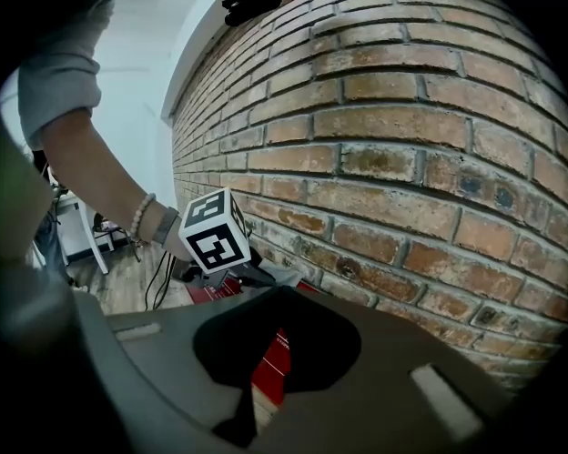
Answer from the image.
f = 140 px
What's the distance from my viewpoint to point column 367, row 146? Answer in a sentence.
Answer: From the viewpoint of this photo, point column 367, row 146 is 16 centimeters away.
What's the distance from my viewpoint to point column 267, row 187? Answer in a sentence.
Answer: From the viewpoint of this photo, point column 267, row 187 is 32 centimeters away.
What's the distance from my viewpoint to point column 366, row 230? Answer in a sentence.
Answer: From the viewpoint of this photo, point column 366, row 230 is 20 centimeters away.
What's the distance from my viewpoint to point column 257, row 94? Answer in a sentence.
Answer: From the viewpoint of this photo, point column 257, row 94 is 26 centimeters away.
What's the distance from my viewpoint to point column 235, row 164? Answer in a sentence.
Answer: From the viewpoint of this photo, point column 235, row 164 is 38 centimeters away.
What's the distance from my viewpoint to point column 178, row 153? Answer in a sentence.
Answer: From the viewpoint of this photo, point column 178, row 153 is 92 centimeters away.
